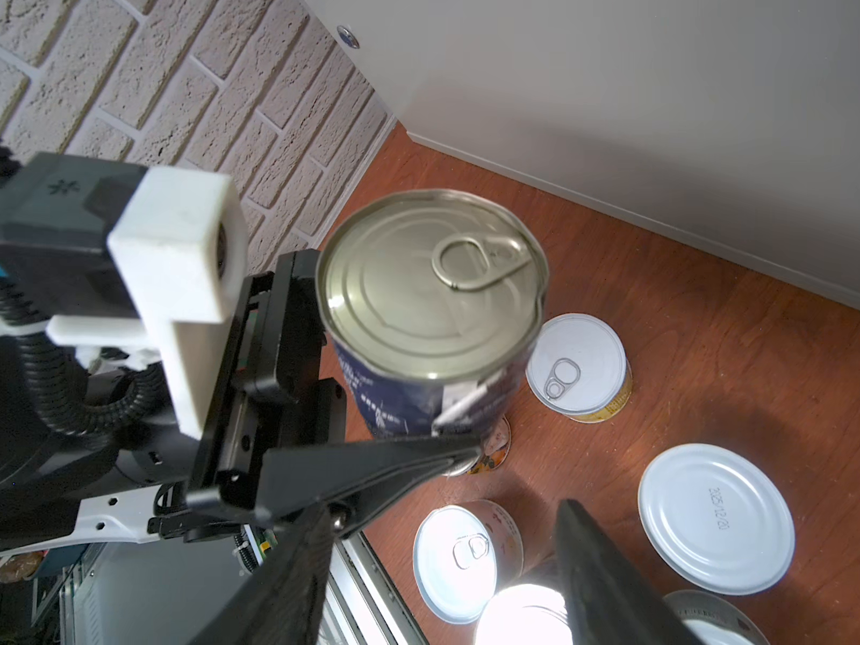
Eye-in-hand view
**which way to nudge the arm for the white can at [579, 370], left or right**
right

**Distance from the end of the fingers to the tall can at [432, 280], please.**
approximately 62mm

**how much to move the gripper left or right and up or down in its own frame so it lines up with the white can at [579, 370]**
right: 109mm; down: 74mm

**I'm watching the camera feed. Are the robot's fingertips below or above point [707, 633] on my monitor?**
above

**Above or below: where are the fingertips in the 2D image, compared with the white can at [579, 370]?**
below

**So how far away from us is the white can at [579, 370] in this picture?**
approximately 278mm

